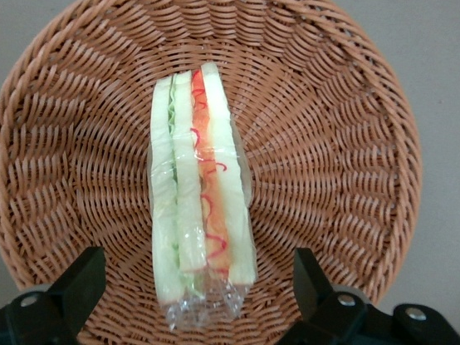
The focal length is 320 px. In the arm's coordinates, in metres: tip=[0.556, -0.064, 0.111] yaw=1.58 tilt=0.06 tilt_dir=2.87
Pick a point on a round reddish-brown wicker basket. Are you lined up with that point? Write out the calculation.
Round reddish-brown wicker basket: at (331, 112)
Where the gripper would land: (201, 253)
Gap right in the image: about 0.098 m
Gap up in the image: about 0.070 m
Image right, in the arm's axes = (cos(yaw), sin(yaw)) = (cos(1.58), sin(1.58)) = (-0.009, 1.000)
Image up, in the arm's axes = (-sin(yaw), cos(yaw)) = (-1.000, -0.009)
Move = gap right * image right + gap up * image up = 0.098 * (-0.009, 1.000) + 0.070 * (-1.000, -0.009) = (-0.071, 0.097) m
New position = tip + move = (0.556, -0.064) + (-0.071, 0.097) = (0.485, 0.033) m
Length of the move = sqrt((-0.071)^2 + 0.097^2) = 0.120 m
Lined up (within 0.02 m)? 0.120 >= 0.02, so no
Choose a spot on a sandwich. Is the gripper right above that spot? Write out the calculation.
Sandwich: at (200, 204)
Where the gripper would land: (201, 253)
Gap right in the image: about 0.000 m
Gap up in the image: about 0.026 m
Image right, in the arm's axes = (cos(yaw), sin(yaw)) = (cos(1.58), sin(1.58)) = (-0.009, 1.000)
Image up, in the arm's axes = (-sin(yaw), cos(yaw)) = (-1.000, -0.009)
Move = gap right * image right + gap up * image up = 0.000 * (-0.009, 1.000) + 0.026 * (-1.000, -0.009) = (-0.026, 0.000) m
New position = tip + move = (0.556, -0.064) + (-0.026, 0.000) = (0.530, -0.064) m
Length of the move = sqrt((-0.026)^2 + 0.000^2) = 0.026 m
Lined up (within 0.02 m)? 0.026 >= 0.02, so no
